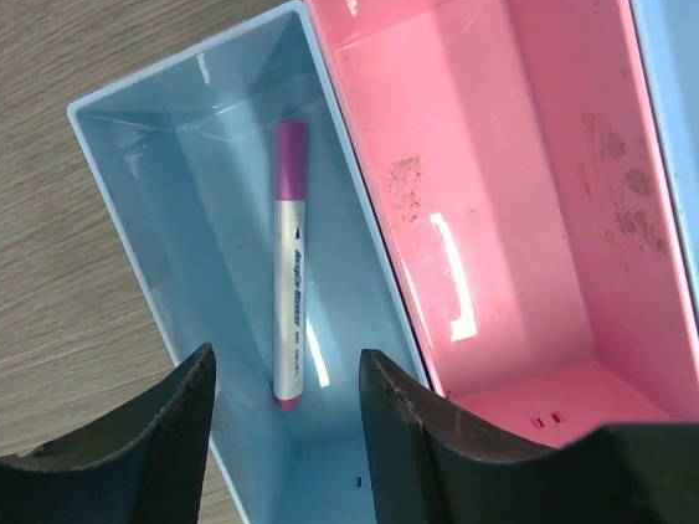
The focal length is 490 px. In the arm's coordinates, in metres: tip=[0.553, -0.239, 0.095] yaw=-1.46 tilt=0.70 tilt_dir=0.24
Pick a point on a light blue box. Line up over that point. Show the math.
Light blue box: pixel (175, 137)
Going straight down, the gripper lands at: (309, 308)
Error right in the image ≈ -0.055 m
Error up in the image ≈ 0.073 m
Image right, in the arm's axes = (cos(yaw), sin(yaw)) = (cos(-1.46), sin(-1.46)) = (0.111, -0.994)
Image up, in the arm's axes = (-sin(yaw), cos(yaw)) = (0.994, 0.111)
Move = error right * image right + error up * image up = -0.055 * (0.111, -0.994) + 0.073 * (0.994, 0.111) = (0.066, 0.063) m
New position = tip + move = (0.553, -0.239) + (0.066, 0.063) = (0.619, -0.176) m
Distance to move = sqrt(0.066^2 + 0.063^2) = 0.091 m
Lined up before the move (within 0.02 m)? 0.091 >= 0.02, so no
